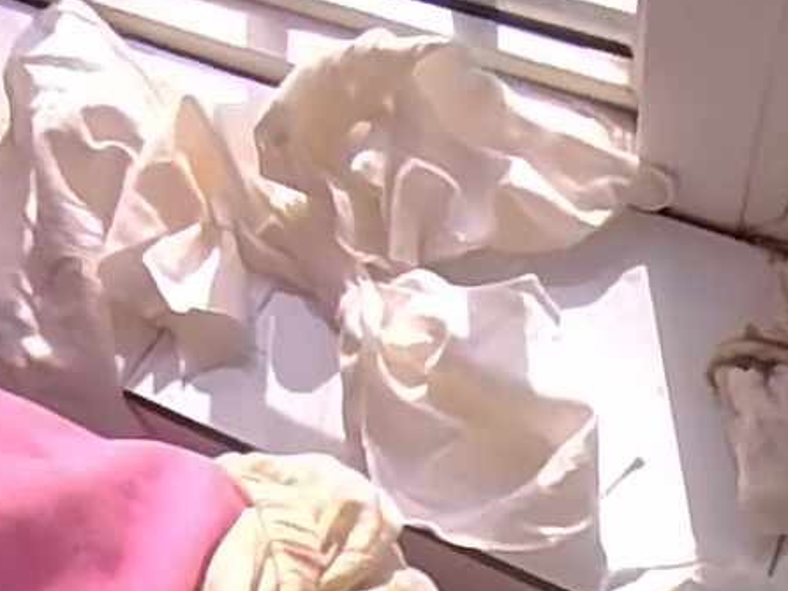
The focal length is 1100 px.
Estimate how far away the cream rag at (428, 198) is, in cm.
52.2
